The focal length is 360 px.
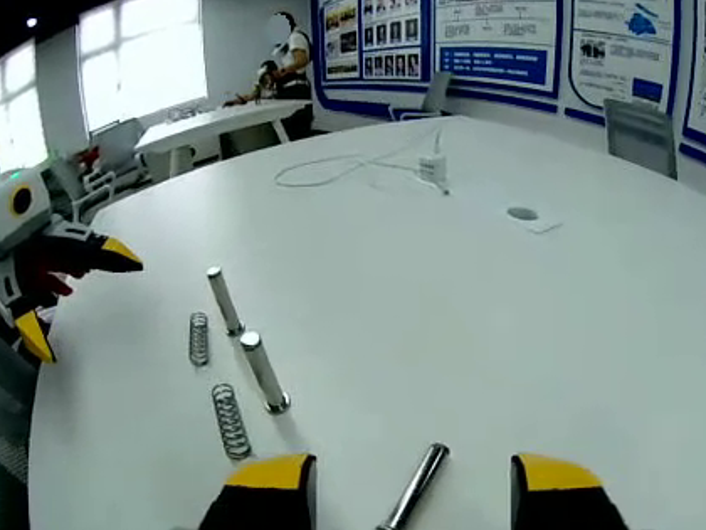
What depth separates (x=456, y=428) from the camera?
0.182 metres

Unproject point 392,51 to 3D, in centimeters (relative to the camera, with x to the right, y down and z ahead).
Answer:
(29.5, -210.0, 302.4)

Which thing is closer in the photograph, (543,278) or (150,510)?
(150,510)

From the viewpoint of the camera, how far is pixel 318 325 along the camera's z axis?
276 millimetres

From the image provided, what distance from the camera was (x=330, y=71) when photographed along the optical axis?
4.224 meters

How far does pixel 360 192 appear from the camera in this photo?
51.8 centimetres

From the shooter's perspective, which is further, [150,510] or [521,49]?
[521,49]

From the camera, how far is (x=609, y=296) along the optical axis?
0.260 meters

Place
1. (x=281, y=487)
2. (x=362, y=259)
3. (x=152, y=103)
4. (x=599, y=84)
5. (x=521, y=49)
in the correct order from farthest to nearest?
(x=152, y=103) > (x=521, y=49) > (x=599, y=84) > (x=362, y=259) > (x=281, y=487)

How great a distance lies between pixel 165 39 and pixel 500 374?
492.7cm

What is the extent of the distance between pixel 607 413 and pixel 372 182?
1.540 ft

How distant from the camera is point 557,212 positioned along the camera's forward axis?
41.8cm

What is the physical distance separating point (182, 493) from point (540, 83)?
2510 mm

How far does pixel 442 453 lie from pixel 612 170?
74.3cm

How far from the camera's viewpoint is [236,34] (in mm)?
3768

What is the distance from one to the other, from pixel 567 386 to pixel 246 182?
0.611 m

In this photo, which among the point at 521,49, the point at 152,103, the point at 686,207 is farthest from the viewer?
the point at 152,103

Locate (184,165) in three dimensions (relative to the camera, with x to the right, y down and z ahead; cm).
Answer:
(-116.8, -67.8, 216.7)

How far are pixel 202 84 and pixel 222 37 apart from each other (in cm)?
67.1

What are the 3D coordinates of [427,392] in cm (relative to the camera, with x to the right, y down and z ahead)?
(4.5, 8.0, 20.8)

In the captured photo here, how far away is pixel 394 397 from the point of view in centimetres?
20.8

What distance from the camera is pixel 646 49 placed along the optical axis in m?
1.135

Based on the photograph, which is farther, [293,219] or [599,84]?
[599,84]
